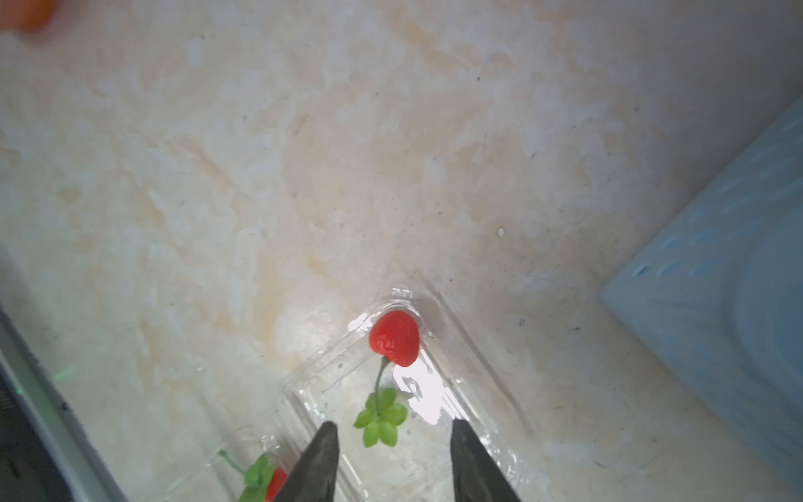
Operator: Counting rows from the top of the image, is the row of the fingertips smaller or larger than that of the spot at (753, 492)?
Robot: Smaller.
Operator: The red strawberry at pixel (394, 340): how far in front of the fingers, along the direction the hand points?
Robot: About 4.4 centimetres.
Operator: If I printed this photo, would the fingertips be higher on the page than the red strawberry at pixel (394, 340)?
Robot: No.
